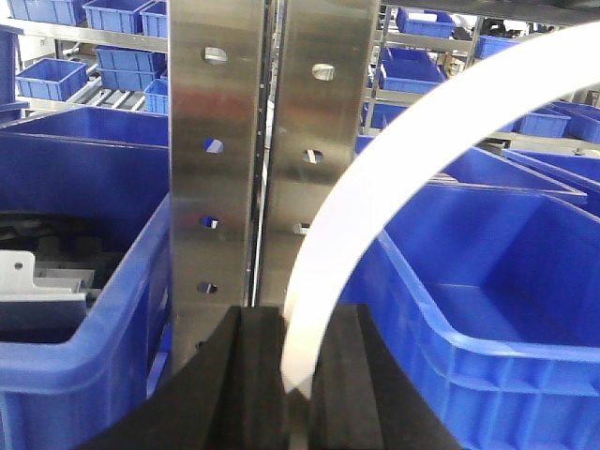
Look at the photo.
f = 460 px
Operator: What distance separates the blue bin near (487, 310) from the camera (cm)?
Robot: 67.7
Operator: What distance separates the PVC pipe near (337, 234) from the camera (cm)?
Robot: 10.0
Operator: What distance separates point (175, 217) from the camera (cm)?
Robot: 25.7
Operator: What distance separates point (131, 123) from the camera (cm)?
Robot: 107.7
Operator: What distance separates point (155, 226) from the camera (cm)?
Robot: 33.7
